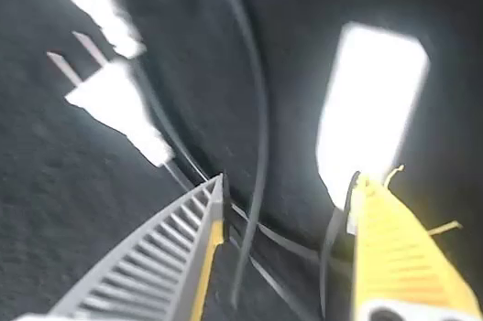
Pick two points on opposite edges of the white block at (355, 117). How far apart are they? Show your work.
True span ≈ 3.1 cm
Edges: (321, 109), (406, 130)
Span in pixels = sqrt((406 - 321)^2 + (130 - 109)^2) = 88 px
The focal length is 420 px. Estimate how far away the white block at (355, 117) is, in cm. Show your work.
Depth = focal length * true span / span in pixels = 420 * 3.1 / 88 = 14.8 cm
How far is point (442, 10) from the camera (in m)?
0.140
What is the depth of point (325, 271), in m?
0.168
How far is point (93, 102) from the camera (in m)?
0.149
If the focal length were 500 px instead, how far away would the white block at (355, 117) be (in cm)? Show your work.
Depth = focal length * true span / span in pixels = 500 * 3.1 / 88 = 17.6 cm
